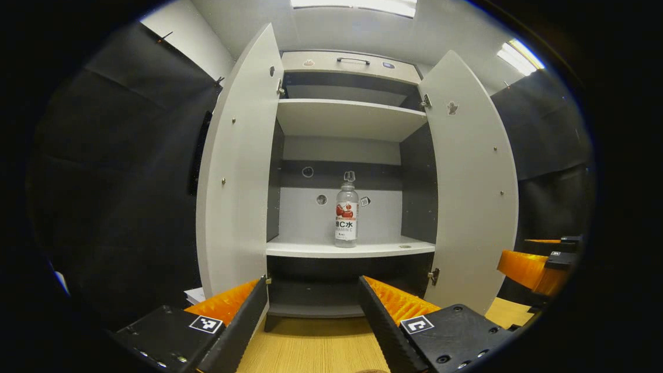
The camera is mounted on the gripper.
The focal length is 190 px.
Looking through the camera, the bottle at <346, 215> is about 18.5 inches away.
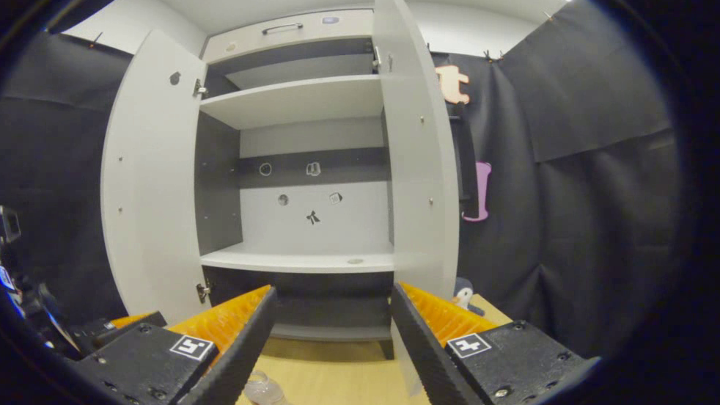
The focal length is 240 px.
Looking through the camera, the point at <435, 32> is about 38.7 inches away.
